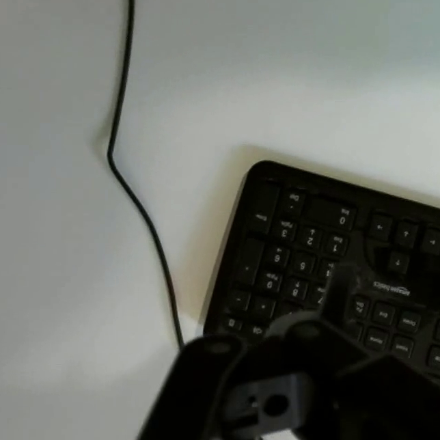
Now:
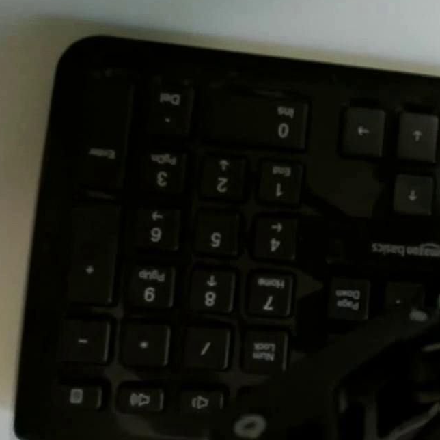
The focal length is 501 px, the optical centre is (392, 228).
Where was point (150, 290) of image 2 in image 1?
[270, 282]
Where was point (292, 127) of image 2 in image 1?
[347, 219]
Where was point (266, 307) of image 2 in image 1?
[319, 301]
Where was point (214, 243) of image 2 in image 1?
[302, 267]
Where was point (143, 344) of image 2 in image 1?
[263, 306]
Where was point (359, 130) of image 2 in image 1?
[378, 226]
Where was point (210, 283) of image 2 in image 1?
[296, 285]
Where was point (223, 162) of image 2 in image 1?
[312, 230]
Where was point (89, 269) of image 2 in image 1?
[246, 268]
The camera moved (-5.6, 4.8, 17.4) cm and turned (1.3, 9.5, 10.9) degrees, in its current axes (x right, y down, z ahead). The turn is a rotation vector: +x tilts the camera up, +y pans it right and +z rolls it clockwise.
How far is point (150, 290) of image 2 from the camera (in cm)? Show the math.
In image 1: (270, 282)
Lens distortion: small
Corrected for the turn = (270, 282) rotated by (-1.3, -9.5, -10.9) degrees = (192, 328)
Disparity in x = 192 − 150 = 42 px
Pixels from centre = 192 − 392 = -200 px
Depth = (focal length × move right − pixels from centre × move ahead) ÷ disparity = (501 × (-5.6) − (-200) × 17.4) ÷ 42 = (-2805.6 − (-3480)) ÷ 42 = 674.4 ÷ 42 = 16.1 cm
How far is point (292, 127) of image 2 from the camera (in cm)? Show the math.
In image 1: (347, 219)
Lens distortion: small
Corrected for the turn = (347, 219) rotated by (-1.3, -9.5, -10.9) degrees = (262, 247)
Disparity in y = 247 − 127 = 120 px
Pixels from centre = 247 − 228 = 19 px
Depth = (focal length × move down − pixels from centre × move ahead) ÷ disparity = (501 × 4.8 − 19 × 17.4) ÷ 120 = (2404.8 − 330.6) ÷ 120 = 2074.2 ÷ 120 = 17.3 cm
